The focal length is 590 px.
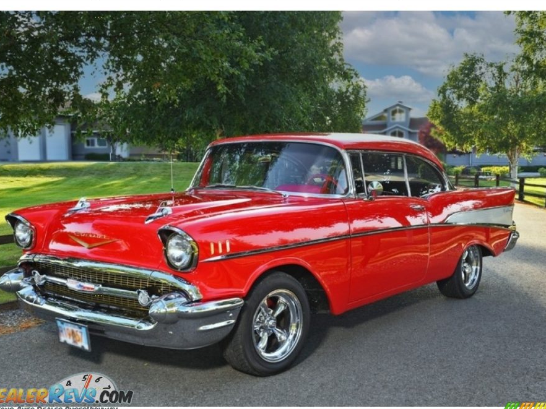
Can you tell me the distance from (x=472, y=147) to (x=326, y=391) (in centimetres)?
3976

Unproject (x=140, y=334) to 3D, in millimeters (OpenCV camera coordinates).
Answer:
(-850, 836, 3799)

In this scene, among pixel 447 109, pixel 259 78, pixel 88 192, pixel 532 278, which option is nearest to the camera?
pixel 532 278

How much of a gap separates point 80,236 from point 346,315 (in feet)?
9.21

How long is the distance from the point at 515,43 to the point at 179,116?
14.0 metres

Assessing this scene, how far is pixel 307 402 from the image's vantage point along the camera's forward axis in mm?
3753

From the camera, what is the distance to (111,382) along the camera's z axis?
4101 mm

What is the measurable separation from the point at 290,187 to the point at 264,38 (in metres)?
8.88

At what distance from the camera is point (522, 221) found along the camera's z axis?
15232 mm

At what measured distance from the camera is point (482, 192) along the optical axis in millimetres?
6753

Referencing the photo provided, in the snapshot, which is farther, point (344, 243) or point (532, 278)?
point (532, 278)

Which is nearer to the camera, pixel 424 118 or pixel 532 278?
pixel 532 278

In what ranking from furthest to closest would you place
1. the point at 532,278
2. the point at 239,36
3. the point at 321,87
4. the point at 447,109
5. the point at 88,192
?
1. the point at 447,109
2. the point at 88,192
3. the point at 321,87
4. the point at 239,36
5. the point at 532,278

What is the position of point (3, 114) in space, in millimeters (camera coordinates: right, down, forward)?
(-3869, -1288, 8481)

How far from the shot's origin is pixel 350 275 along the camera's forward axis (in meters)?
4.78

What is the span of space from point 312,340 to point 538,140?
1896 cm

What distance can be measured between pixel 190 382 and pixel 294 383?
721 millimetres

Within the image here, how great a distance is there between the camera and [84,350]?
457cm

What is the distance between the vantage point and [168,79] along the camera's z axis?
9.19 meters

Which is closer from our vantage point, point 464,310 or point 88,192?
point 464,310

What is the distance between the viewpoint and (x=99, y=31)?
25.7 feet

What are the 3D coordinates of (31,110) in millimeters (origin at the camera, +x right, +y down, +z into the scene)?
(-3413, -1332, 8367)

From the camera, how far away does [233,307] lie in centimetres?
384
